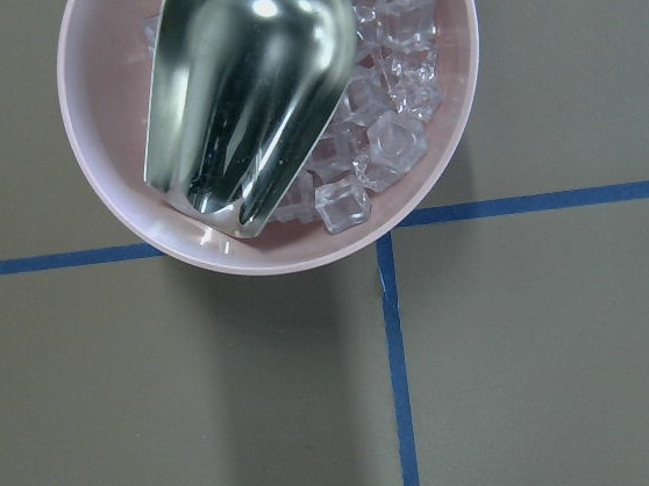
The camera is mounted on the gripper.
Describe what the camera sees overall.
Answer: A pink bowl holding clear ice-like cubes and a shiny metal scoop sits at the top of the view. It rests on a plain grey-brown surface marked with strips of blue tape.
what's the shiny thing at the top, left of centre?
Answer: a metal scoop
Please report the distance between the lens and point x=613, y=484. Measure in centimetres. Leave out the unit.
Answer: 32.5
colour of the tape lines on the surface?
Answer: blue
